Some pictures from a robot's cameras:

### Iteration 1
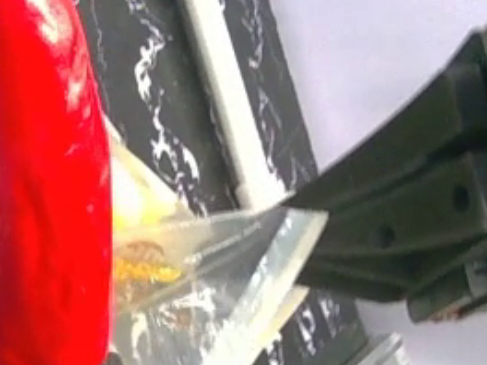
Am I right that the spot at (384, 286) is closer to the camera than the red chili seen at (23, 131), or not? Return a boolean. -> False

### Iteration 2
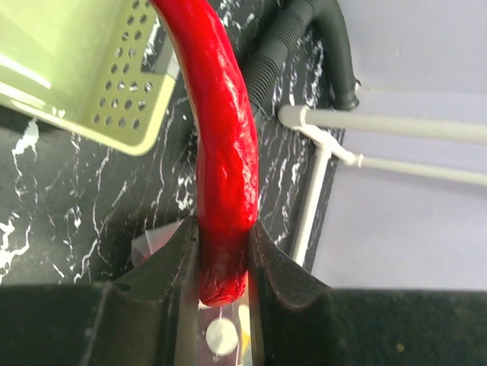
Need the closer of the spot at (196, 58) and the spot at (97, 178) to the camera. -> The spot at (196, 58)
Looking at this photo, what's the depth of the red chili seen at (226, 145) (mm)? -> 112 mm

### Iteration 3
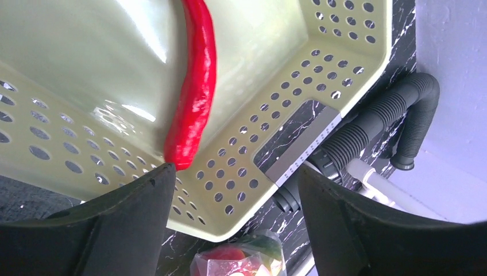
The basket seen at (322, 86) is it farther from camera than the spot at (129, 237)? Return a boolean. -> True
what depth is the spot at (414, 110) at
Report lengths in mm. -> 506 mm
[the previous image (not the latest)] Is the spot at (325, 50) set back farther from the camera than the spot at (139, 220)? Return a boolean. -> True
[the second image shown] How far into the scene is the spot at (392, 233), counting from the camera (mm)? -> 808 mm
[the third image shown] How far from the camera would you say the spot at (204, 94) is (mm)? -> 187 mm
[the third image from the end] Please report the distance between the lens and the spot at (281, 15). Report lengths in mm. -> 834 mm
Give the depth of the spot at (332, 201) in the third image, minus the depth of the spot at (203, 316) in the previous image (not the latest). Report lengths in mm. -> -190 mm
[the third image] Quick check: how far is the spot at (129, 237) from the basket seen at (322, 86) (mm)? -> 194 mm
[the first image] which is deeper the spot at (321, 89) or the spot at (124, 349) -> The spot at (321, 89)
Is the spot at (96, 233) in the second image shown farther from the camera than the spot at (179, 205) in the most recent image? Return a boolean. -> True
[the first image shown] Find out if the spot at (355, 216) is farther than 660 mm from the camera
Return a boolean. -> False
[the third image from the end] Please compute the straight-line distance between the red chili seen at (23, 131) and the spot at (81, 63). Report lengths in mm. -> 13 mm
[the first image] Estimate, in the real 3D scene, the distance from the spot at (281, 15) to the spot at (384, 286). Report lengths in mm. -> 549 mm
